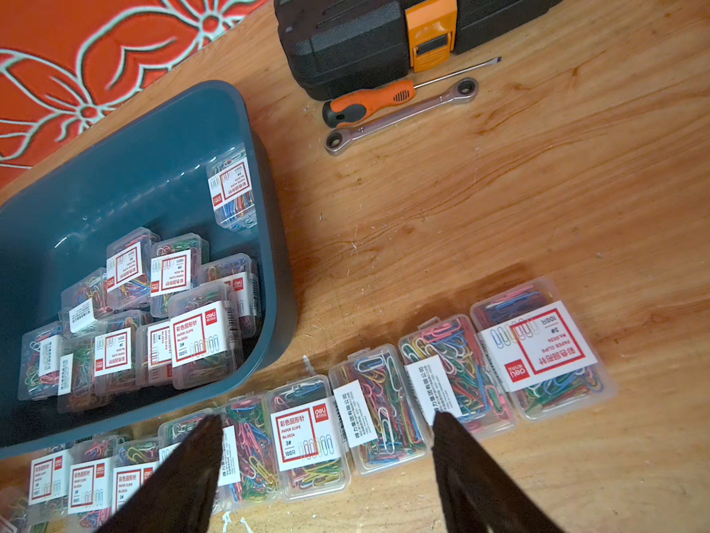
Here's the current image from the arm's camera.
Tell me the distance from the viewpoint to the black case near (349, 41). approximately 23.9 centimeters
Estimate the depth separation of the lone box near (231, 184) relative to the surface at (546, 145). approximately 3.6 centimeters
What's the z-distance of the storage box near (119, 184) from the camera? approximately 31.4 centimeters
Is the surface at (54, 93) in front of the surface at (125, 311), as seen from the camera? no
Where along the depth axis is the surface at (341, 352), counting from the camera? approximately 24.3 centimeters
